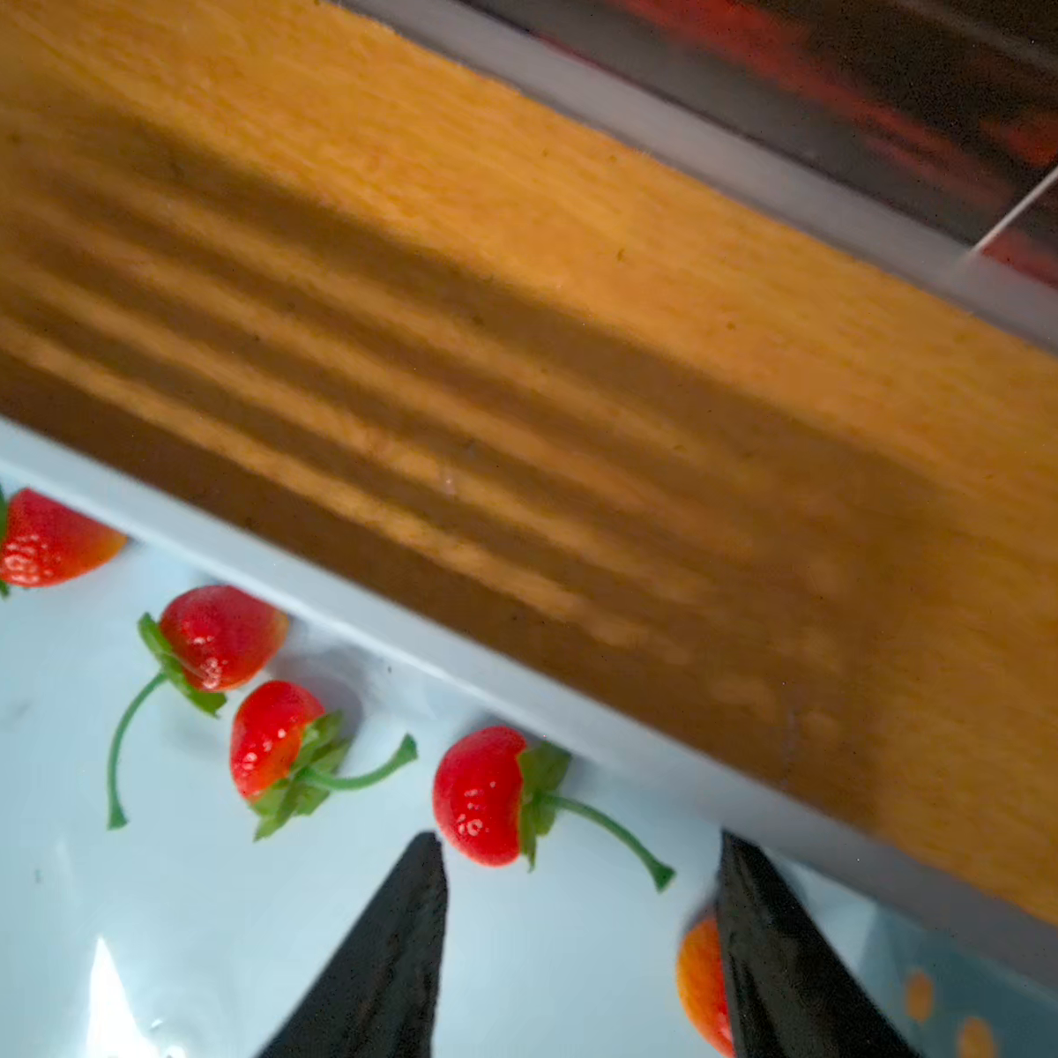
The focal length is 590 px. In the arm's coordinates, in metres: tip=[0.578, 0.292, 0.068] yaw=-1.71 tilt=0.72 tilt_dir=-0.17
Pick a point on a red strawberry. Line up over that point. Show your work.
Red strawberry: at (287, 747)
Spot straight below the gripper: (555, 811)
Offset right in the picture ≈ -0.063 m
Offset up in the picture ≈ 0.012 m
Picture right, in the arm's axes = (cos(yaw), sin(yaw)) = (cos(-1.71), sin(-1.71)) = (-0.139, -0.990)
Picture up, in the arm's axes = (-sin(yaw), cos(yaw)) = (0.990, -0.139)
Move = offset right × picture right + offset up × picture up = -0.063 × (-0.139, -0.990) + 0.012 × (0.990, -0.139) = (0.021, 0.061) m
New position = tip + move = (0.578, 0.292) + (0.021, 0.061) = (0.599, 0.353) m
Length of the move = √(0.021² + 0.061²) = 0.065 m
Lined up to begin with (within 0.02 m)? 0.065 ≥ 0.02, so no
